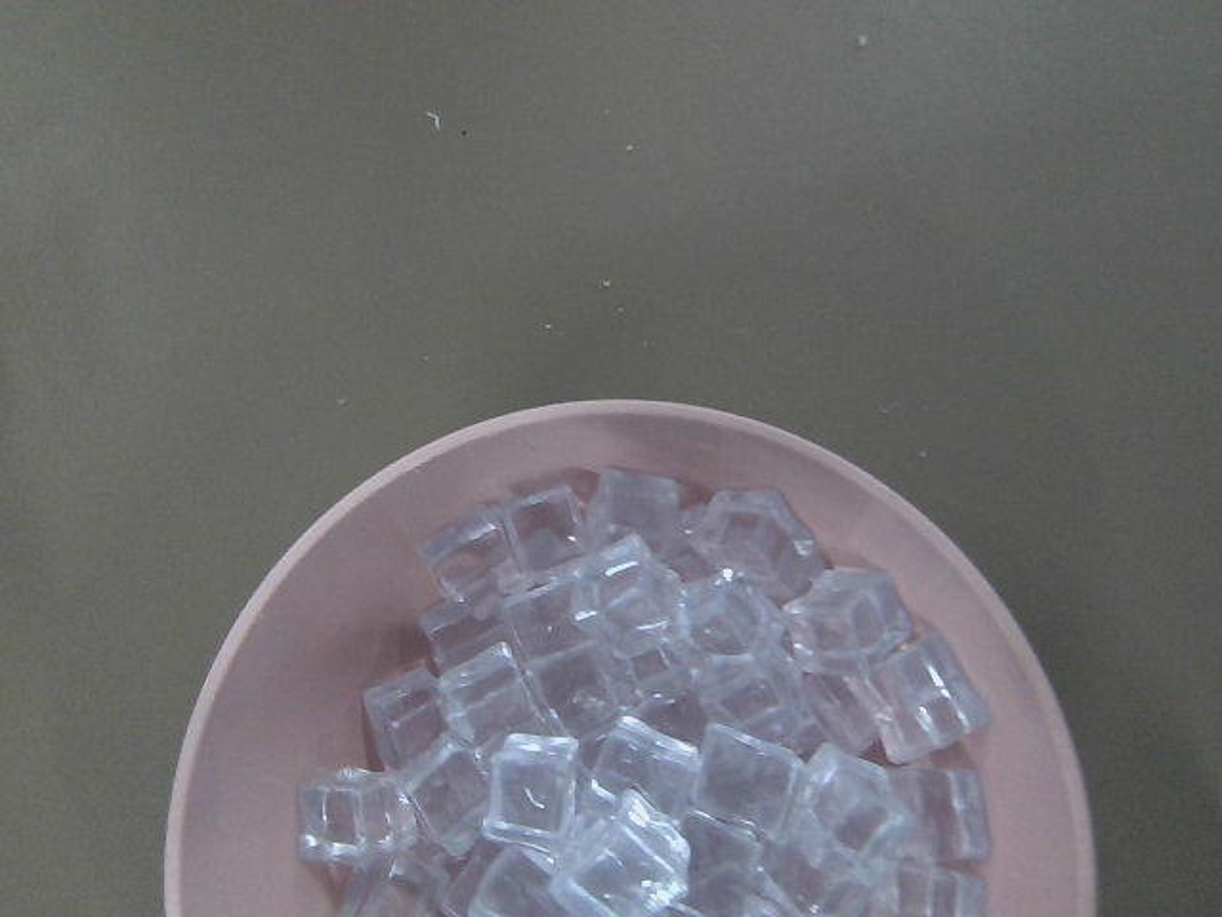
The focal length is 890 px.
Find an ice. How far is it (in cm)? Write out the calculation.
Position in the image: (354, 812)
Endpoints: (300, 816), (413, 816)
Apparent size = 413 - 300 = 113 px
Actual size ~ 3.0 cm
Depth = focal length * actual size / apparent size = 890 * 3.0 / 113 = 23.6 cm
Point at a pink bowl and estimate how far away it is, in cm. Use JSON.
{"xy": [319, 631], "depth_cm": 22.7}
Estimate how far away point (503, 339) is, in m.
0.306
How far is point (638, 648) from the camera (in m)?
0.235
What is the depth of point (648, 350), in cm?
30.5
